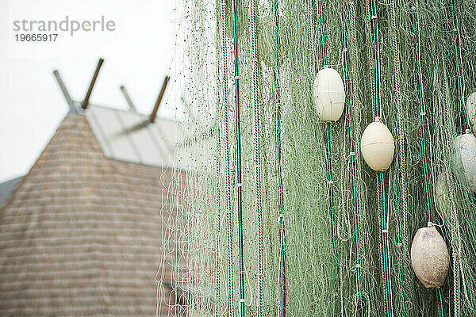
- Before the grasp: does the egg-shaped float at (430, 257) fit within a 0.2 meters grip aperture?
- yep
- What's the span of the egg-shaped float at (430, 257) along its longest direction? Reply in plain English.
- Estimated 0.13 meters.
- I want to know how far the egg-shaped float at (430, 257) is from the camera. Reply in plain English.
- 1.84 meters, roughly.
